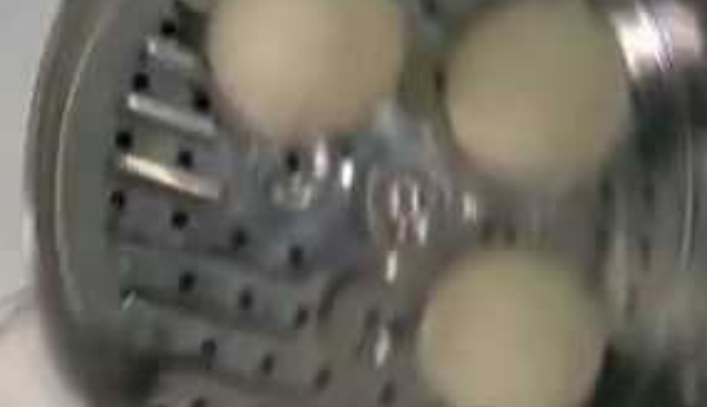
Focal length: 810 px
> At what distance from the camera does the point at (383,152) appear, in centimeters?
34.4 cm.
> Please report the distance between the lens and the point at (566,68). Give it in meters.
0.319 m.
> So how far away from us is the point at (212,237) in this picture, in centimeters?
32.4 cm.
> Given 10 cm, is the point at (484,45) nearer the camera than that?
No.
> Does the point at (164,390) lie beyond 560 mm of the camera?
No.
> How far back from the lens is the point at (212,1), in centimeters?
31.8 cm.
